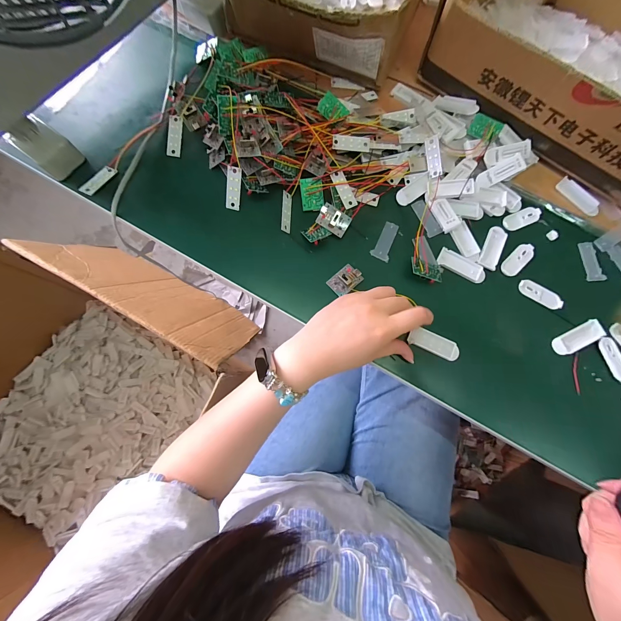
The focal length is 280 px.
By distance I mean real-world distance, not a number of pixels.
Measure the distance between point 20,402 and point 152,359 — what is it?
1.034 ft

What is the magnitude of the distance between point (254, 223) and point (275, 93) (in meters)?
0.160

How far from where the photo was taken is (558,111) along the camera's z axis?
0.301 metres

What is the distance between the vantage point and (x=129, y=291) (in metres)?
0.590

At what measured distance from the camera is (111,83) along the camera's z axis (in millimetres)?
368

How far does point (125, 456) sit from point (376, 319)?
33.97 inches

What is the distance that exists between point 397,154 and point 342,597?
1.431 ft

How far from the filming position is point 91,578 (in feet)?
0.601

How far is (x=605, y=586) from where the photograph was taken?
18.3 centimetres

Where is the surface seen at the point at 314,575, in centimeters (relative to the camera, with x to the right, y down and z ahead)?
(0.3, 19.6, 20.6)

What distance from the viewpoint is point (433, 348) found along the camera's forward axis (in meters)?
0.303

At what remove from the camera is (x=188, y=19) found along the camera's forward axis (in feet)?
1.245

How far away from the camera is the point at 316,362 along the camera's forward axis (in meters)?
0.260

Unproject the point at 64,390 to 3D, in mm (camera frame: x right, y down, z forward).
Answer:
(-661, 217, 750)

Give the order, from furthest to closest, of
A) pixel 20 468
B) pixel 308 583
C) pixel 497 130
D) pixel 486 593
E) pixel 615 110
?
pixel 20 468, pixel 486 593, pixel 497 130, pixel 615 110, pixel 308 583

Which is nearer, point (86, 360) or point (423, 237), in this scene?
point (423, 237)

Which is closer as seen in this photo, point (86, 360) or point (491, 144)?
point (491, 144)

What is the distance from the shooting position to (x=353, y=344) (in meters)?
0.256

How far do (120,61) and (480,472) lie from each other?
1302 millimetres

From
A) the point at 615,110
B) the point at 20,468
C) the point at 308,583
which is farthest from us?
the point at 20,468

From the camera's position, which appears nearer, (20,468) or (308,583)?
(308,583)

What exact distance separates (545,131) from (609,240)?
0.153 meters

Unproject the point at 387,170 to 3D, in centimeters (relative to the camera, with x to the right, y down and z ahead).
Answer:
(9.5, -17.2, 34.2)
